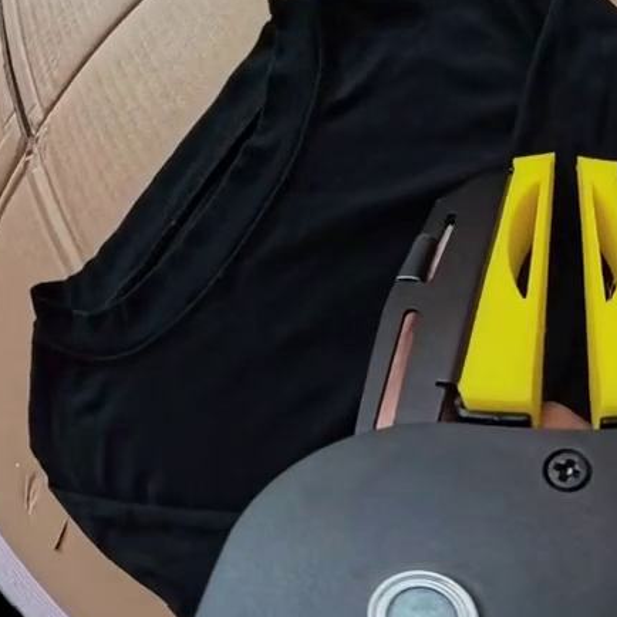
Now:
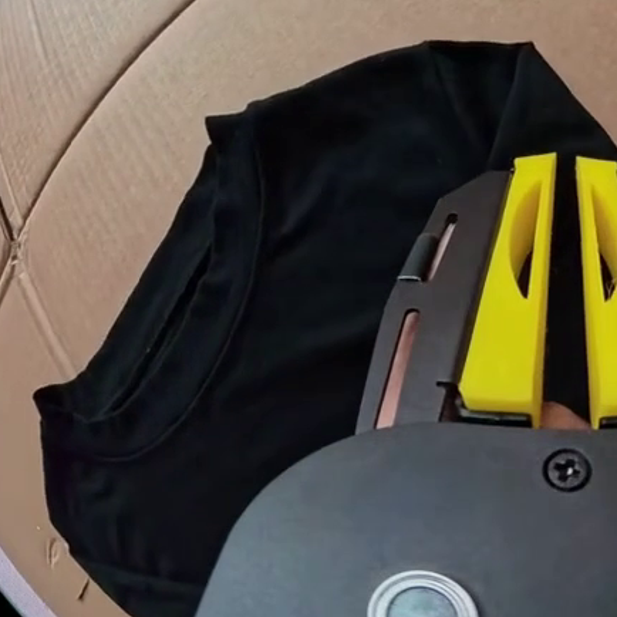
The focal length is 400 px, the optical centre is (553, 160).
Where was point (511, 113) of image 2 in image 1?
[555, 9]
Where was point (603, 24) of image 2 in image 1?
out of view
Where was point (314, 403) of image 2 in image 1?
[353, 267]
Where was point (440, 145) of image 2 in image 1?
[491, 30]
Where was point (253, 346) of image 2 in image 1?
[294, 209]
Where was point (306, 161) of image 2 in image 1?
[365, 37]
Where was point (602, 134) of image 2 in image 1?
out of view
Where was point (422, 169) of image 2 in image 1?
[475, 49]
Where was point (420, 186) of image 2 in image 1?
[472, 63]
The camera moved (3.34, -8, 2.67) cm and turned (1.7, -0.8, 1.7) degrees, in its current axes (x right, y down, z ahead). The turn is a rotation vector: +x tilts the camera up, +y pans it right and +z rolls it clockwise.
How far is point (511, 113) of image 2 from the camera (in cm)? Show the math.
Same point in image 1: (555, 9)
Lens distortion: too large to triangulate
Depth: about 28.5 cm
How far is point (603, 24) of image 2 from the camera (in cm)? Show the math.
Same point in image 1: out of view, so can't triangulate
Depth: about 34.9 cm
